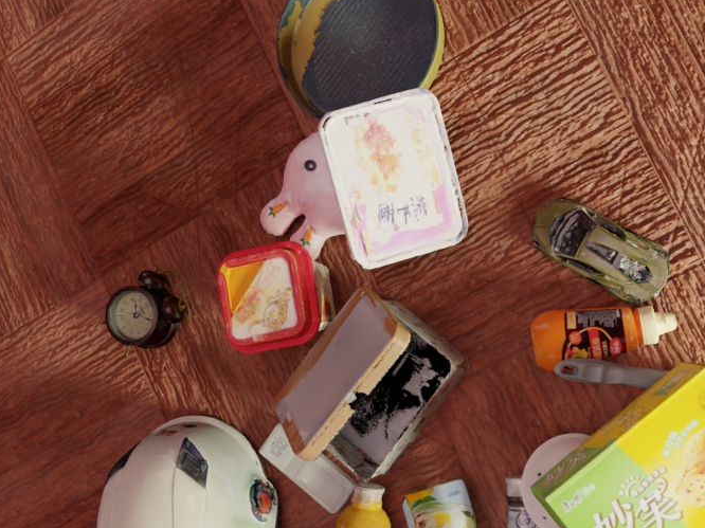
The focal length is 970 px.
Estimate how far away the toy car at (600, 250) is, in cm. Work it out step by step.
Edges: (535, 216), (666, 283)
True span parallel to the image plane ≈ 15.7 cm
Apparent span = sqrt((666 - 535)^2 + (283 - 216)^2) = 147 px
Distance from the camera = focal length * true span / apparent span = 970 * 15.7 / 147 = 103.6 cm
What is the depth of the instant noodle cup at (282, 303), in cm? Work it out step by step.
Edges: (219, 297), (333, 297)
True span parallel to the image plane ≈ 13.1 cm
Apparent span = 333 - 219 = 114 px
Distance from the camera = focal length * true span / apparent span = 970 * 13.1 / 114 = 111.5 cm
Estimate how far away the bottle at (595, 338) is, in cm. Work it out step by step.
Edges: (532, 347), (676, 316)
True span parallel to the image plane ≈ 15.6 cm
Apparent span = sqrt((676 - 532)^2 + (347 - 316)^2) = 147 px
Distance from the camera = focal length * true span / apparent span = 970 * 15.6 / 147 = 102.9 cm
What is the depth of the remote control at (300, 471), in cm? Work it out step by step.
Edges: (268, 435), (346, 502)
True span parallel to the image plane ≈ 12.5 cm
Apparent span = sqrt((346 - 268)^2 + (502 - 435)^2) = 103 px
Distance from the camera = focal length * true span / apparent span = 970 * 12.5 / 103 = 117.7 cm
